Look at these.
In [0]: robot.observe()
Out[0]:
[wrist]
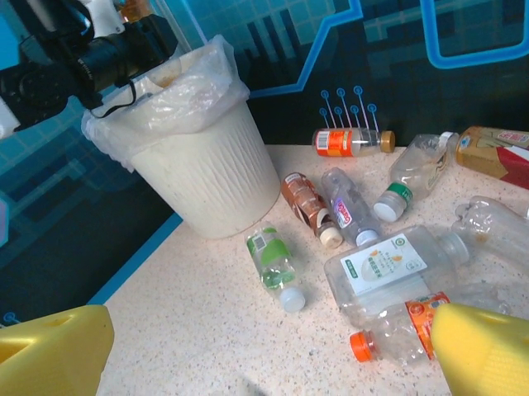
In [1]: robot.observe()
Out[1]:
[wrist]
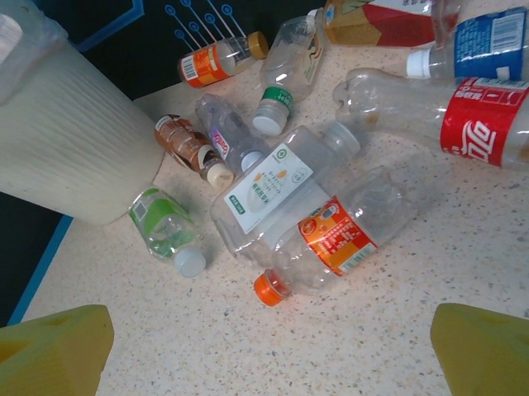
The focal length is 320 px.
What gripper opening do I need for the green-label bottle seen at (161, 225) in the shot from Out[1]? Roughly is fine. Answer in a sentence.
A gripper closing on the green-label bottle seen at (161, 225) in the shot from Out[1] needs an opening of about 6cm.
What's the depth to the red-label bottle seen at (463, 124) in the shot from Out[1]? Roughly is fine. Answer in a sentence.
The z-distance from the camera to the red-label bottle seen at (463, 124) in the shot from Out[1] is 24cm.
